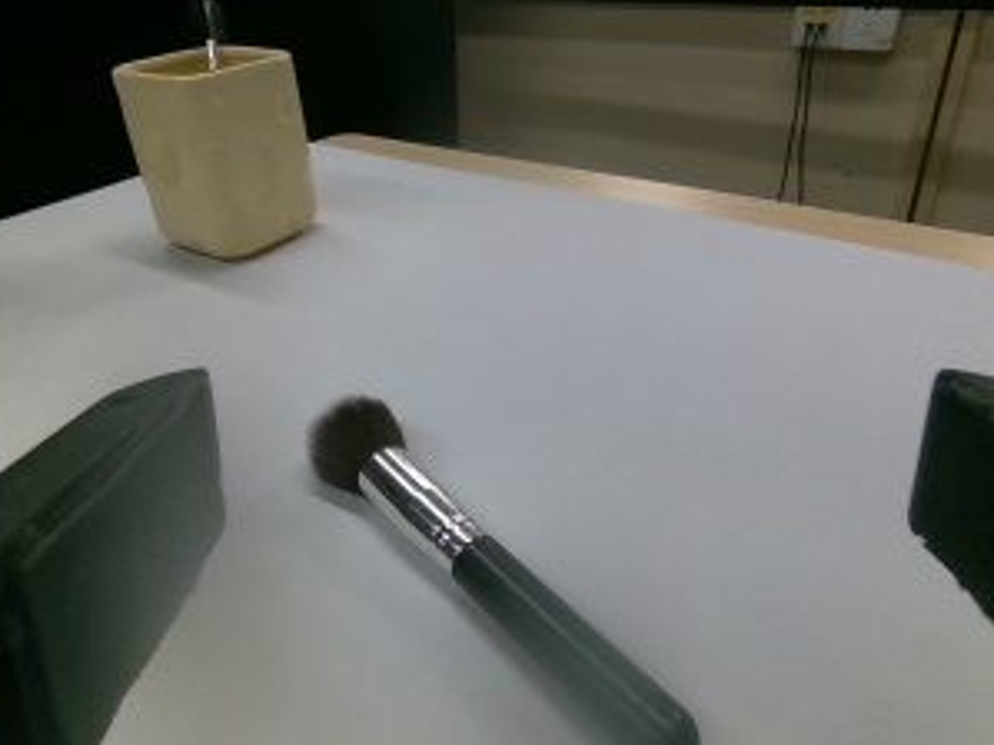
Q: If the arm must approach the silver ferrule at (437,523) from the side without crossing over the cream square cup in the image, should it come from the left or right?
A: right
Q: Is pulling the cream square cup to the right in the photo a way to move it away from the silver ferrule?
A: no
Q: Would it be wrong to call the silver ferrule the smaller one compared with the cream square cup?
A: no
